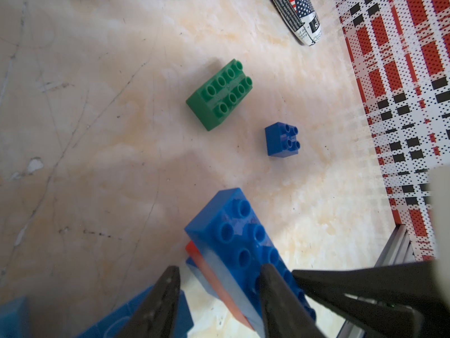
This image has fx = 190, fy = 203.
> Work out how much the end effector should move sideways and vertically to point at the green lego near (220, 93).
right 2 millimeters, then up 67 millimeters
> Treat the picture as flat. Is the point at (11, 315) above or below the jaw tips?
below
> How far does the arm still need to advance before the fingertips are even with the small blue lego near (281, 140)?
approx. 134 millimeters
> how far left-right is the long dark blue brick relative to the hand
right 12 millimeters
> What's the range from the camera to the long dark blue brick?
approx. 100 millimeters
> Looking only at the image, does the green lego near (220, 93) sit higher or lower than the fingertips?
higher
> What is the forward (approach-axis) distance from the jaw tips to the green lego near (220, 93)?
approx. 109 millimeters
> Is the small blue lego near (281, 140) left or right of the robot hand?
right
